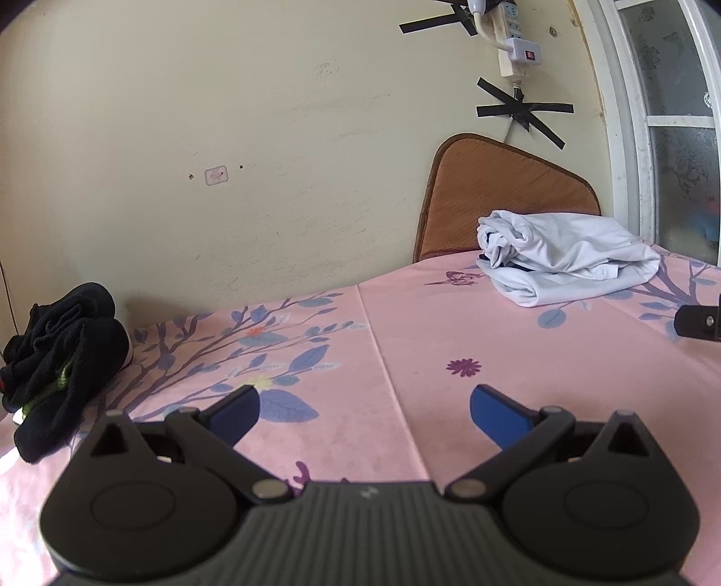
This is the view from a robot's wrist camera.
**depth from camera for the cream wall at (225, 112)**
39.8 cm or so.

**is the camera less than 10 cm away from the spot at pixel (84, 381)
Yes or no?**
No

**For this image, determine the depth of the pink sheet at (405, 325).**
That's 34.1 cm.

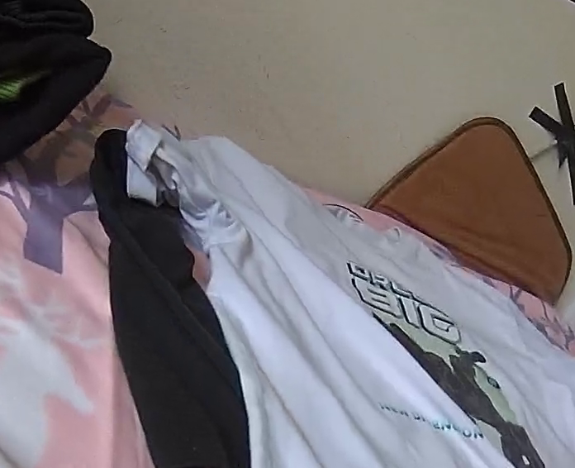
**depth from camera for the white T-shirt at (371, 354)**
41.2 cm or so.

**is the camera less than 170 cm away from the brown cushion at (478, 197)
Yes or no?**
Yes

**For this image, determine the depth of the spot at pixel (255, 97).**
That's 69.4 cm.

